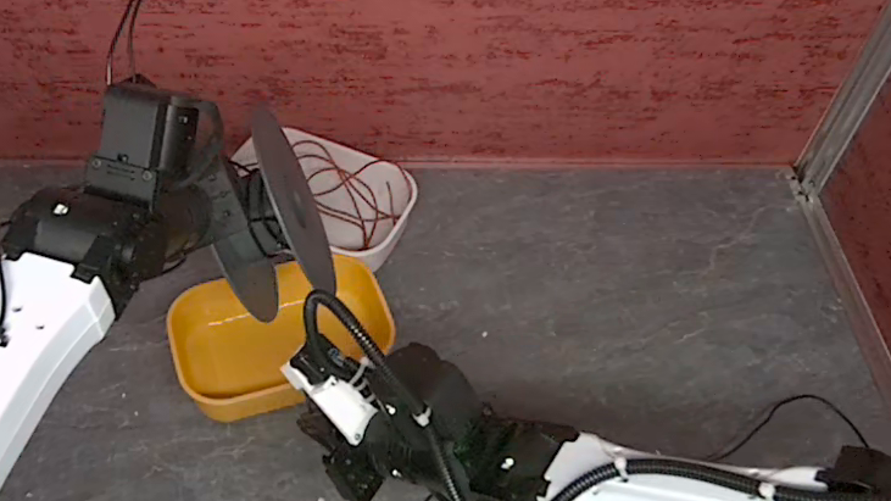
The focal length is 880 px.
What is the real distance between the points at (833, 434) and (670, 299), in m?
0.231
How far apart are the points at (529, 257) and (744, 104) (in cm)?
35.9
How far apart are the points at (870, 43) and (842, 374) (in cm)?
40.9
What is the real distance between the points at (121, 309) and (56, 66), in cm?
66.4
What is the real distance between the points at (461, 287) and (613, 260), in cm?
20.9
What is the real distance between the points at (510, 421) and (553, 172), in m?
0.633
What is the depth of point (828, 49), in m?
1.120
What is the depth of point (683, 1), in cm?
106.0
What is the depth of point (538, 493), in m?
0.605
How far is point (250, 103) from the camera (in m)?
1.168
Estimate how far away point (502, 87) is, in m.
1.157
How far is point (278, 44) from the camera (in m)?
1.107
